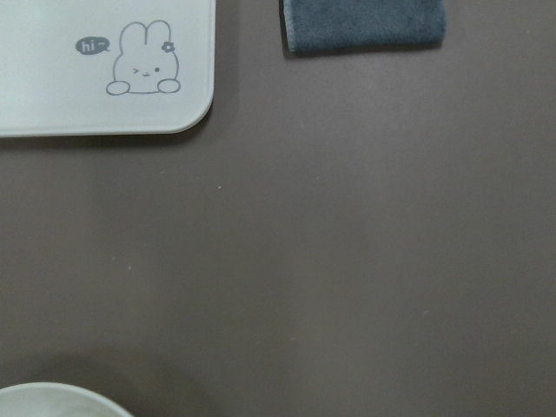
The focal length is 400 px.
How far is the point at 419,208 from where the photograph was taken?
0.977ft

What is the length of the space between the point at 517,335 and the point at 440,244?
0.264ft

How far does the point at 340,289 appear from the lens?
293mm

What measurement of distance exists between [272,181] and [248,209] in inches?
1.11

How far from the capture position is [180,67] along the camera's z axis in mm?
323

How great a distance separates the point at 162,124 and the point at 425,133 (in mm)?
203

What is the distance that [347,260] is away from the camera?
0.296 m

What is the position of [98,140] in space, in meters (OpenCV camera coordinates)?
(-0.144, -0.054, 0.321)

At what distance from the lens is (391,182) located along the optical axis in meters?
0.302

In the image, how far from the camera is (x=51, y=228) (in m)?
0.312

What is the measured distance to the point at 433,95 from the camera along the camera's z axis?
30.9cm

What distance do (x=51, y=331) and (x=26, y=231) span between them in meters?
0.080

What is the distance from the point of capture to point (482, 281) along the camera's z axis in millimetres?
287

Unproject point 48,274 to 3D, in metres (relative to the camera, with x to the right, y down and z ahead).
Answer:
(-0.177, 0.051, 0.307)

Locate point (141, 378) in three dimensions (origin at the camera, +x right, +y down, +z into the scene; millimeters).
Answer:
(-100, 124, 291)

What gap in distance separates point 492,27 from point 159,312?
0.337 meters

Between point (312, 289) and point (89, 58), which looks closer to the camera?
point (312, 289)

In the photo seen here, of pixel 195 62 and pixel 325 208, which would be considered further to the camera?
pixel 195 62

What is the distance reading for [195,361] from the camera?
29.1 centimetres
